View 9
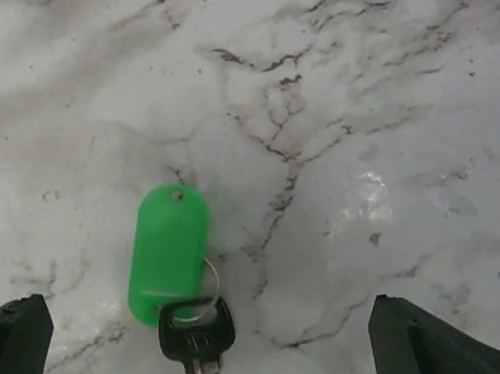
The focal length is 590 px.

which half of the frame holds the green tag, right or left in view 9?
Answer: Left
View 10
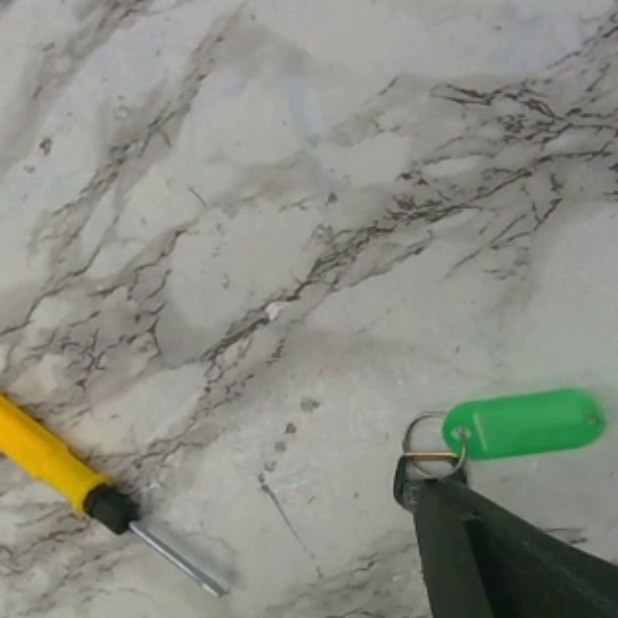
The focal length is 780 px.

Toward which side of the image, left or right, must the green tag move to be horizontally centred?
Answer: Left
